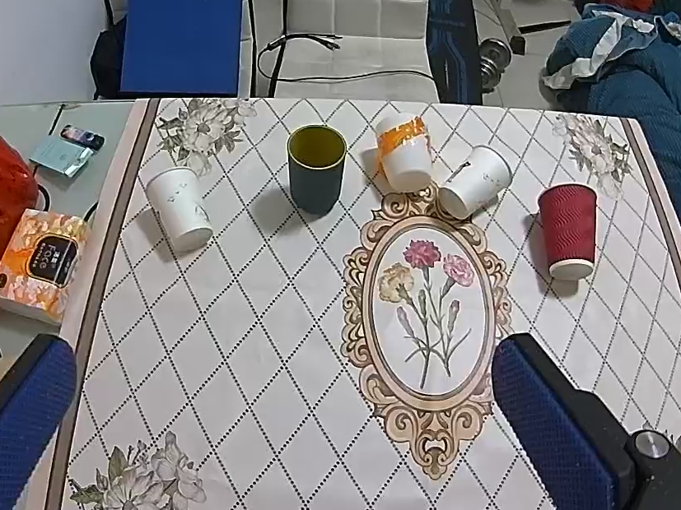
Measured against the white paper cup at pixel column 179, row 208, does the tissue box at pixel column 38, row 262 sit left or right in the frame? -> left
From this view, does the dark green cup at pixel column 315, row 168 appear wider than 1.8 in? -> Yes.
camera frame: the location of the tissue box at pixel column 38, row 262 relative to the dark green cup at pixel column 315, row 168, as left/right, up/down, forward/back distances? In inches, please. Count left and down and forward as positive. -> +13.4, +4.5, -0.5
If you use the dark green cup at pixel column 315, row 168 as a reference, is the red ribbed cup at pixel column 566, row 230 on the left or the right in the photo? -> right
